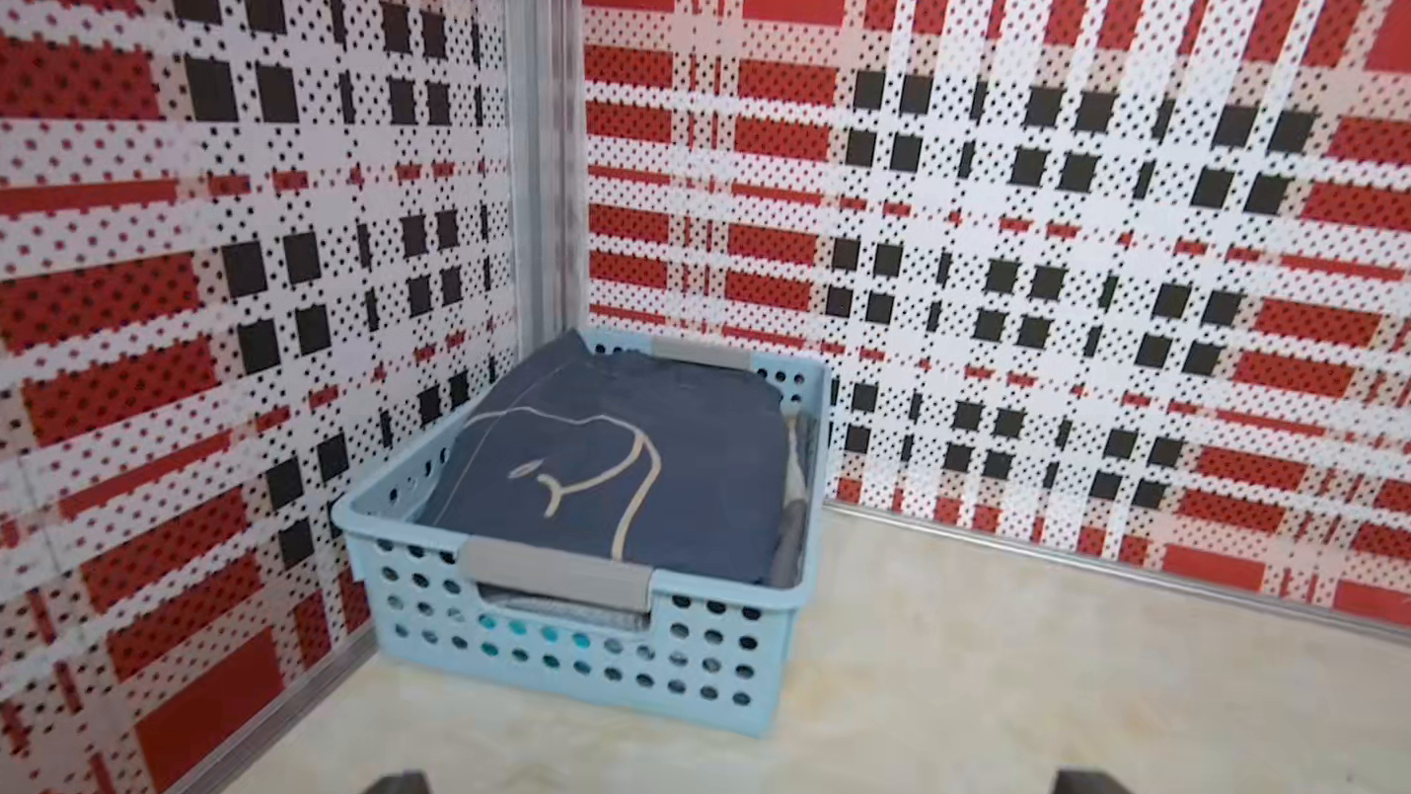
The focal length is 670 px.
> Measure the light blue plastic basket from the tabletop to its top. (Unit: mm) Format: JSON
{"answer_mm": 85}
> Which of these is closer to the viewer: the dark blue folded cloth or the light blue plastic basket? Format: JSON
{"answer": "light blue plastic basket"}
